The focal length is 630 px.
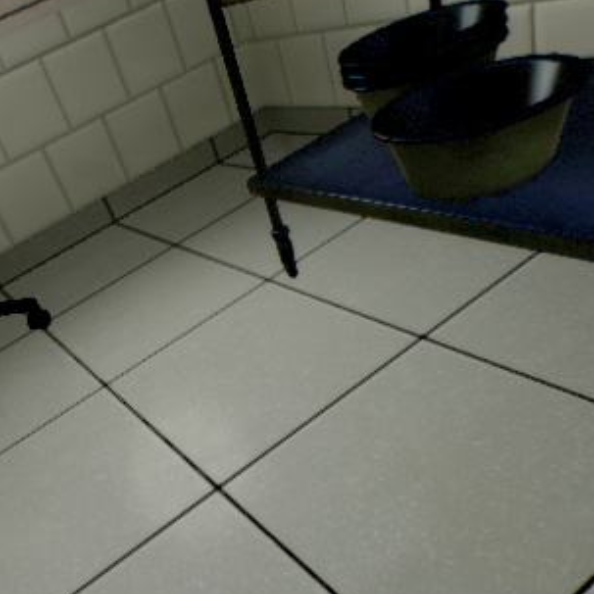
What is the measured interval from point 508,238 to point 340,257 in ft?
2.18

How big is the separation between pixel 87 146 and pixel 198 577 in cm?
178

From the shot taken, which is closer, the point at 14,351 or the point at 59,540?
the point at 59,540

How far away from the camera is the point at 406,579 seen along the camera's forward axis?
32.5 inches

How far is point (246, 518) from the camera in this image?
0.97 meters

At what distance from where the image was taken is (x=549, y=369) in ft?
3.67

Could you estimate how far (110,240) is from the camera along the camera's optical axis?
7.30ft

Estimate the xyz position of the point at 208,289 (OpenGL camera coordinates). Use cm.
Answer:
(-25, 2, -169)

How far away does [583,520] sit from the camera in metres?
0.86

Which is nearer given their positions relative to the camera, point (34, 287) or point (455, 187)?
point (455, 187)

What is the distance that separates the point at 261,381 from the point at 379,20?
130cm

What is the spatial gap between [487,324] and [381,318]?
0.21 meters

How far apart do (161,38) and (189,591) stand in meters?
2.04

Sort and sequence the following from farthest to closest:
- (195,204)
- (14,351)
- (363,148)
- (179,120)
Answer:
(179,120) → (195,204) → (14,351) → (363,148)

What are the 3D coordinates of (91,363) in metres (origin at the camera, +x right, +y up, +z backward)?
(-0.52, -0.17, -1.52)

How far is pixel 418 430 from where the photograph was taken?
1061 millimetres

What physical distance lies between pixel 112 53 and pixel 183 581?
6.30 ft

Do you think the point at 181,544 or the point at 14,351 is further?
the point at 14,351

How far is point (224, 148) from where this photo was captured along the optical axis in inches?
102

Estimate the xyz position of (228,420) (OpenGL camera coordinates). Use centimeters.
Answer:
(-14, -24, -120)

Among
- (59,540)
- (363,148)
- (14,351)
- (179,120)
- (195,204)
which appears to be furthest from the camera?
(179,120)

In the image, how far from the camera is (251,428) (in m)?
1.16

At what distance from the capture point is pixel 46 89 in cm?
212
